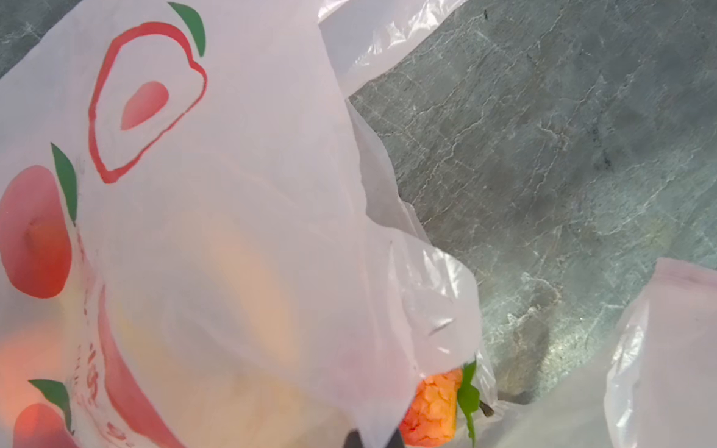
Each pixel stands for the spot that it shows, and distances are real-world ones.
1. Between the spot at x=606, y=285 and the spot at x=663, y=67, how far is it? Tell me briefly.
Just about 13.6 centimetres.
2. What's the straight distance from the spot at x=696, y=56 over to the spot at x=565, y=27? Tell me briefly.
Estimated: 8.7 centimetres.
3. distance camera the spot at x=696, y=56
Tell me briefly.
It's 26.1 centimetres away.
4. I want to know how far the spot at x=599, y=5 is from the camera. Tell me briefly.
Around 26.0 centimetres.
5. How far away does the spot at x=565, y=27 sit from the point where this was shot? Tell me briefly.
Depth: 25.9 centimetres.
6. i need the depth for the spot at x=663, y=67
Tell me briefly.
The camera is 26.0 centimetres from the spot at x=663, y=67.
